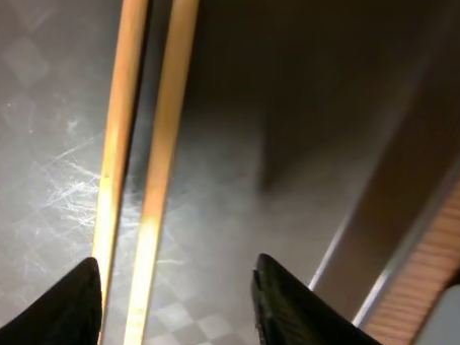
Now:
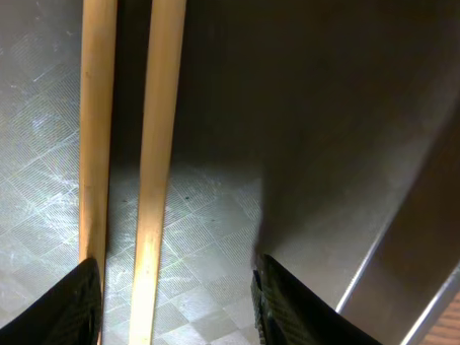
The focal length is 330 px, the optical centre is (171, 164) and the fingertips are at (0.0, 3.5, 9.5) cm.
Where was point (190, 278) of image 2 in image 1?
[183, 261]
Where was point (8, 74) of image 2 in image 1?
[54, 85]
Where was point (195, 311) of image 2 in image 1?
[185, 291]
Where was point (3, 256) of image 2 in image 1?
[30, 232]
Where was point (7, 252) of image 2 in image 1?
[34, 229]
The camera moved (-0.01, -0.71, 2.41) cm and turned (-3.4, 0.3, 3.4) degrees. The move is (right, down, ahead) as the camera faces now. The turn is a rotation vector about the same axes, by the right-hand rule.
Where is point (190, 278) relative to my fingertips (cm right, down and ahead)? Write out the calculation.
Match in image 1: (183, 261)
Lens distortion: small
Without the rotation = (183, 261) rotated by (3.4, -0.3, -3.4) degrees = (186, 239)
Disparity in y = 239 − 278 = -39 px
Pixels from centre = 239 − 164 = 75 px
Depth = (focal length × move down − pixels from centre × move ahead) ÷ disparity = (330 × (-0.71) − 75 × 2.41) ÷ (-39) = (-234.3 − 180.75) ÷ (-39) = -415.05 ÷ (-39) = 10.6 cm
Right of the camera = (x − centre x) × depth ÷ focal length = (190 − 171) × 10.6 ÷ 330 = 0.6 cm
Down from the camera = (y − centre y) × depth ÷ focal length = (278 − 164) × 10.6 ÷ 330 = 3.7 cm
Offset = (right, down, depth) − fingertips = (0.6, 3.7, 10.6) − (0.0, 3.5, 9.5) = (0.6, 0.2, 1.1) cm
Between the fingers? maybe
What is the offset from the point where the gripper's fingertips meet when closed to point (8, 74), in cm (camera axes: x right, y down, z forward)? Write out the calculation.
Match in image 1: (54, 85)
Lens distortion: small
Without the rotation = (54, 85) rotated by (3.4, -0.3, -3.4) degrees = (45, 71)
Disparity in x = 45 − 8 = 37 px
Pixels from centre = 45 − 171 = -126 px
Depth = (focal length × move right − pixels from centre × move ahead) ÷ disparity = (330 × (-0.01) − (-126) × 2.41) ÷ 37 = (-3.3 − (-303.66)) ÷ 37 = 300.36 ÷ 37 = 8.1 cm
Right of the camera = (x − centre x) × depth ÷ focal length = (8 − 171) × 8.1 ÷ 330 = -4.0 cm
Down from the camera = (y − centre y) × depth ÷ focal length = (74 − 164) × 8.1 ÷ 330 = -2.2 cm
Offset = (right, down, depth) − fingertips = (-4.0, -2.2, 8.1) − (0.0, 3.5, 9.5) = (-4.0, -5.7, -1.4) cm
Between the fingers? no
